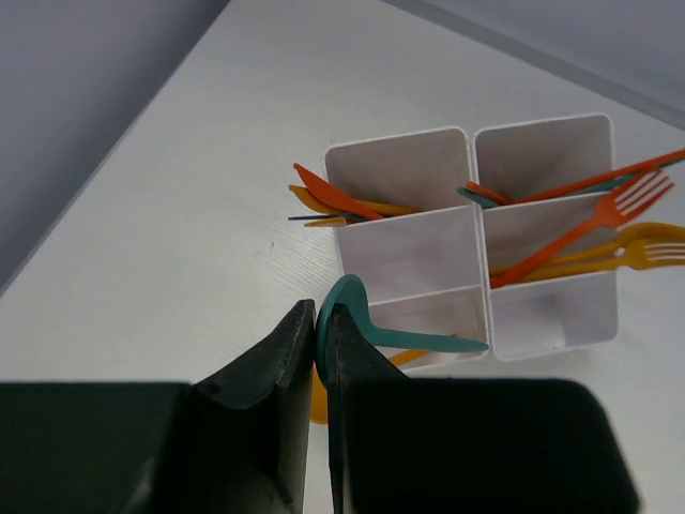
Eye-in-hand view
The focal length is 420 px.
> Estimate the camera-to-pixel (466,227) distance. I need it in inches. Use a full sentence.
Seen from the camera, pixel (466,227) lies at a depth of 11.5 inches.
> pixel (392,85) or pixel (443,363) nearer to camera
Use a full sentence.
The nearer to the camera, of pixel (392,85) and pixel (443,363), is pixel (443,363).
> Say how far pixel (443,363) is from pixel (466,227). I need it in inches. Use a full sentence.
The Euclidean distance from pixel (443,363) to pixel (466,227) measures 4.6 inches.
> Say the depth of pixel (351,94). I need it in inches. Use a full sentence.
Pixel (351,94) has a depth from the camera of 17.0 inches.
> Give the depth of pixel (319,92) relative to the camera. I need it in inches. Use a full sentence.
From the viewpoint of this photo, pixel (319,92) is 17.1 inches away.
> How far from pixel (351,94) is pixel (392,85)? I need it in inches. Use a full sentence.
A string stretched from pixel (392,85) to pixel (351,94) would measure 1.7 inches.
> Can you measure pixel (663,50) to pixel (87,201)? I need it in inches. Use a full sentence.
In the real scene, pixel (663,50) and pixel (87,201) are separated by 22.6 inches, point to point.
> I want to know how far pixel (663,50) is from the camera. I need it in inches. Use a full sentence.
In camera coordinates, pixel (663,50) has a depth of 15.6 inches.
